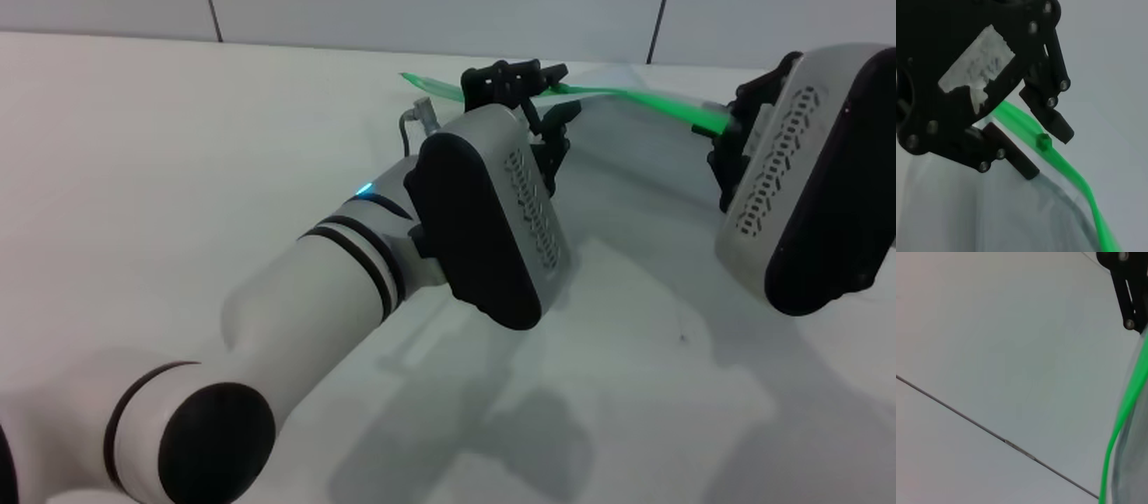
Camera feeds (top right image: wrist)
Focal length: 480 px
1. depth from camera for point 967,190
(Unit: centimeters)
42 cm
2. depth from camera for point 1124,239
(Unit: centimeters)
44 cm
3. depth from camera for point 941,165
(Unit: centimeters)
41 cm
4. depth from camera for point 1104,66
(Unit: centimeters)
47 cm
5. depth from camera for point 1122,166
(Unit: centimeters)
45 cm
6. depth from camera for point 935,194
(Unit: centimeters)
39 cm
